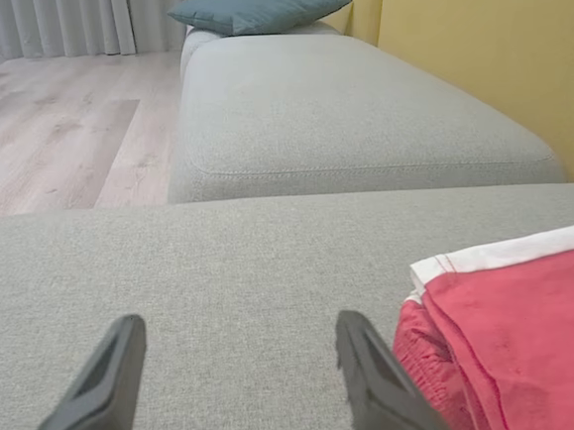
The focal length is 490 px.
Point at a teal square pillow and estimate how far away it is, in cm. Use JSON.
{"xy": [266, 5], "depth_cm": 156.3}
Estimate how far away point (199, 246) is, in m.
0.392
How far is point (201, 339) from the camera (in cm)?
29.4
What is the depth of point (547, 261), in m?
0.219
